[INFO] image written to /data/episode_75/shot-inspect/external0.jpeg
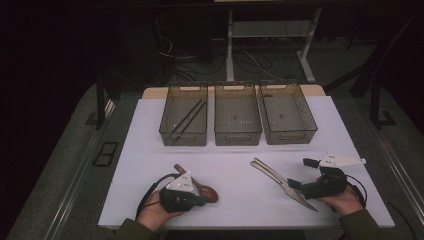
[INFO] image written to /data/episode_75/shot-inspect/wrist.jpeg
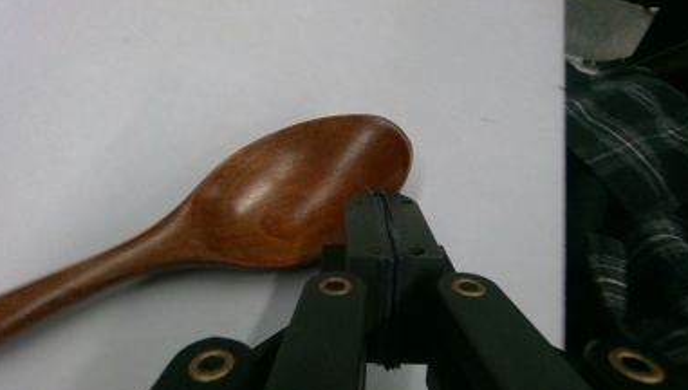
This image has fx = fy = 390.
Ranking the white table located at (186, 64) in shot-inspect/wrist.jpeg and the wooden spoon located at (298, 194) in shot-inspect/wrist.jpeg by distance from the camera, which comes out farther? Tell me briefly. It would be the white table.
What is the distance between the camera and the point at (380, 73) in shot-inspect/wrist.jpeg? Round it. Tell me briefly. Close to 16cm.
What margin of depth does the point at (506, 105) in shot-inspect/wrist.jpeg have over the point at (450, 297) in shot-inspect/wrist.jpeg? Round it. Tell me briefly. Around 9cm, I think.
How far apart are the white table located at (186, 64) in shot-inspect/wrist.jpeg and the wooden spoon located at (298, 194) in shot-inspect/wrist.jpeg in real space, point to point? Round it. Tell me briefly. Approximately 8cm.
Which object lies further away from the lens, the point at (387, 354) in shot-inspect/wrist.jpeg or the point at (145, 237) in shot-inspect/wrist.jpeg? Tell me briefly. The point at (145, 237) in shot-inspect/wrist.jpeg is the more distant one.
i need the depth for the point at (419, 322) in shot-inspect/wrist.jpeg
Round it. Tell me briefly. The camera is 8cm from the point at (419, 322) in shot-inspect/wrist.jpeg.
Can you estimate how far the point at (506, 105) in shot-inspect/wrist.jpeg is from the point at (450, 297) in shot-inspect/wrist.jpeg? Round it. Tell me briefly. Roughly 12cm in a straight line.
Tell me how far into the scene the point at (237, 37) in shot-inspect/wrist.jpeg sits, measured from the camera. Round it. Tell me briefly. Maybe 16cm.
